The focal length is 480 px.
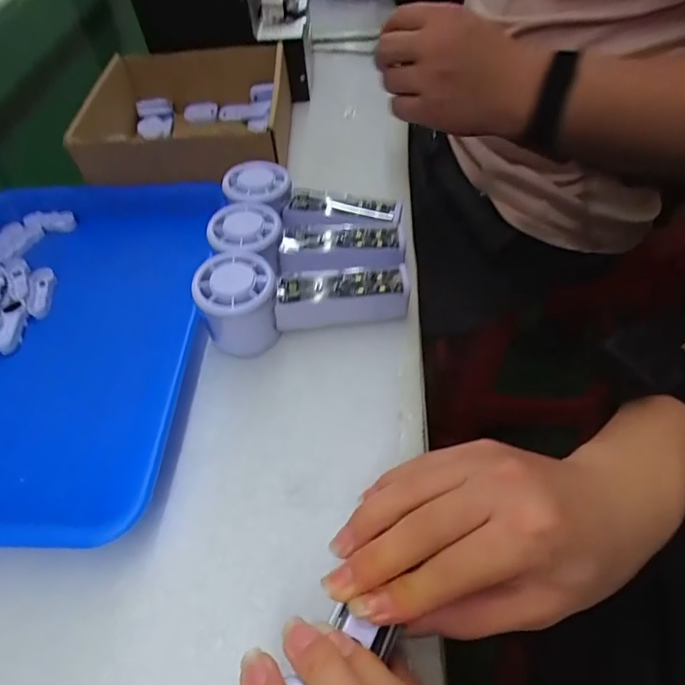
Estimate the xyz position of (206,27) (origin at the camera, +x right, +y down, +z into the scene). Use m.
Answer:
(-0.168, -0.388, 0.588)

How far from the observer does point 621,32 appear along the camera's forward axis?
1.433 feet

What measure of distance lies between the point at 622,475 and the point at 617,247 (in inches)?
15.83

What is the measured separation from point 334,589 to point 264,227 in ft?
0.860

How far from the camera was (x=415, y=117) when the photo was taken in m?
0.435

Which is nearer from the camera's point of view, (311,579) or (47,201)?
(311,579)

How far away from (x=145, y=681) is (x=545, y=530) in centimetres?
21.4

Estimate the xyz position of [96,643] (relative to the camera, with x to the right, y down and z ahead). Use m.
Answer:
(-0.132, 0.162, 0.256)

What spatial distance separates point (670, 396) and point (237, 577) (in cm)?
28.8

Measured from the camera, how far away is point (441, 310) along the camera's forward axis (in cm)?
61.6

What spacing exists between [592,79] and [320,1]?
0.804 metres

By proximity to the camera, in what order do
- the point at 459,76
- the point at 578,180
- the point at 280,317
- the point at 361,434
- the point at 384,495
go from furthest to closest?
the point at 578,180, the point at 459,76, the point at 280,317, the point at 361,434, the point at 384,495

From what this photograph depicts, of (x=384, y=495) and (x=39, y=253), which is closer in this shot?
(x=384, y=495)

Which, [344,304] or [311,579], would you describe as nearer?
[311,579]

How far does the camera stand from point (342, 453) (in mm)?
311

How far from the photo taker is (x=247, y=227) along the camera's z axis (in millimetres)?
370

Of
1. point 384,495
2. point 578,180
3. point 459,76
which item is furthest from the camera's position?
point 578,180

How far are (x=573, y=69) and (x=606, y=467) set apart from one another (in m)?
0.292

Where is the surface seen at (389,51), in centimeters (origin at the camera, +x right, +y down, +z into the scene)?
(4.0, -25.0, 40.9)

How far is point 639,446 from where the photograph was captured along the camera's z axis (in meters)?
0.281

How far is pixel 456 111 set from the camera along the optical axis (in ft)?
1.344

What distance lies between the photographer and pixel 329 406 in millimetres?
334

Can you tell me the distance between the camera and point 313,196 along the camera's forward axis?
1.386 feet
